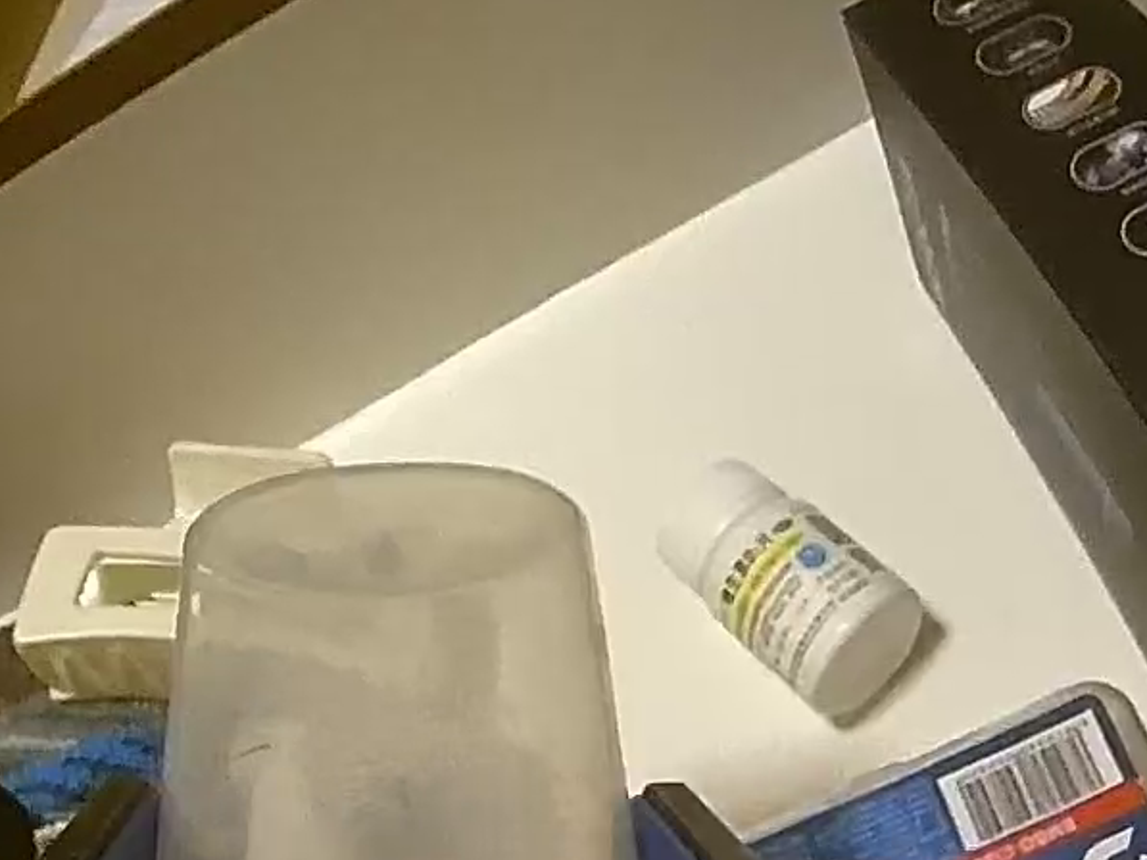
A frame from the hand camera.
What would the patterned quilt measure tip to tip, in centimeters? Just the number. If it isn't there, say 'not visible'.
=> not visible
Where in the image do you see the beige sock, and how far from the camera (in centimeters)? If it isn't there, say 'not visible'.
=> not visible
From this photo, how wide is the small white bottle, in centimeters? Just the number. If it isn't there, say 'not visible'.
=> 3
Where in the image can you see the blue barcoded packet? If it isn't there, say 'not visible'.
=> (996, 830)
